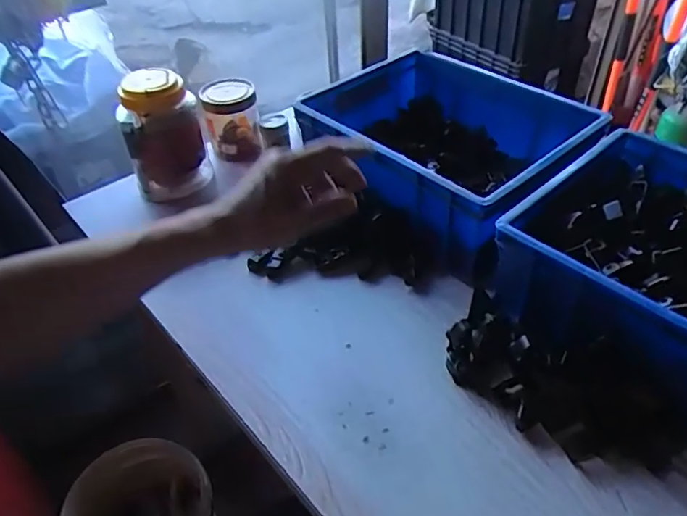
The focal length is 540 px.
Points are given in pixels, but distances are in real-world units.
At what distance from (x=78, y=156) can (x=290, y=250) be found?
2.213 feet

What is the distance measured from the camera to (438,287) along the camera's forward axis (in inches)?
25.36

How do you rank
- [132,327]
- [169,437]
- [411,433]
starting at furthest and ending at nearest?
[132,327] → [169,437] → [411,433]

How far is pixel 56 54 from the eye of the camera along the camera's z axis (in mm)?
1072

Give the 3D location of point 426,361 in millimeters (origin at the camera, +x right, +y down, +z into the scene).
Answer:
(88, 110, 570)

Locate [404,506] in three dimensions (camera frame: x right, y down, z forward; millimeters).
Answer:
(53, 217, 468)

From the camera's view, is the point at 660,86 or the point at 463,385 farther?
the point at 660,86

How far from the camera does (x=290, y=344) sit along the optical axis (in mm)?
594

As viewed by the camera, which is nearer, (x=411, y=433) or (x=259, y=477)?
(x=411, y=433)

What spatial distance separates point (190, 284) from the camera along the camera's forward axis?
66.7 cm

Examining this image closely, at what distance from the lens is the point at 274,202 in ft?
1.478

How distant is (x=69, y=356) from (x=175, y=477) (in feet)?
1.296

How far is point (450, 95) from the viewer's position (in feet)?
2.830

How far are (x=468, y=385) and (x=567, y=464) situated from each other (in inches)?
4.44

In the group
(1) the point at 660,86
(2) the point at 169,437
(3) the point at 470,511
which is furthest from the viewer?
(1) the point at 660,86

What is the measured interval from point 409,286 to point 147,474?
752 mm

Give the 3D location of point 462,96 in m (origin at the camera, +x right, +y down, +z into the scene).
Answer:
(0.187, -0.255, 0.846)

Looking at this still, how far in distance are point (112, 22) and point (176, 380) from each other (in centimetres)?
154.1

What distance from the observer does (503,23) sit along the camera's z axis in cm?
223.3

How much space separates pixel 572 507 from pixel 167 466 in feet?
2.802

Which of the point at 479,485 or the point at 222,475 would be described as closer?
the point at 479,485

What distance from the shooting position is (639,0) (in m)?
1.811

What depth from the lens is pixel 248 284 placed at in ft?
2.193
